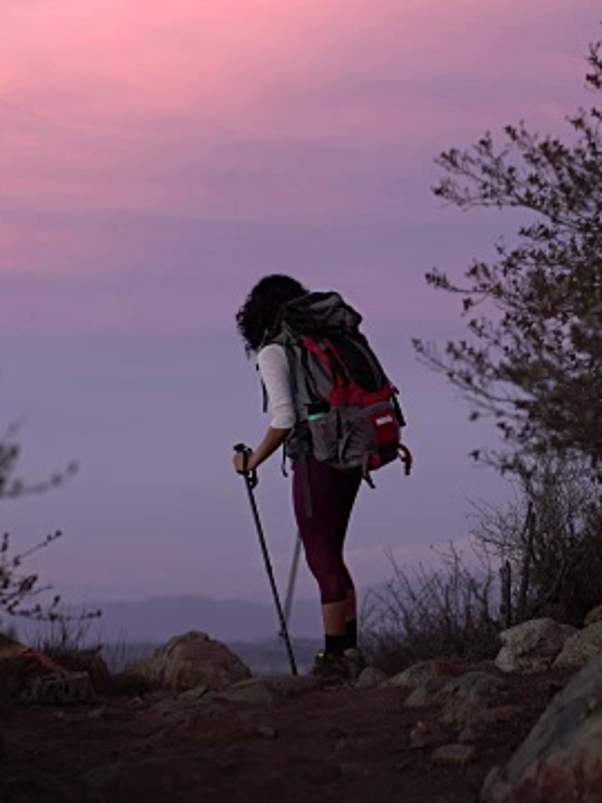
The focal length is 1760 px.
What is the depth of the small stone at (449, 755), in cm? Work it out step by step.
Edges: (430, 754), (475, 754)
True size ~ 21.1 cm
Size in pixels = 475 - 430 = 45 px
Distance from the camera = focal length * true size / size in pixels = 1760 * 21.1 / 45 = 825.2 cm
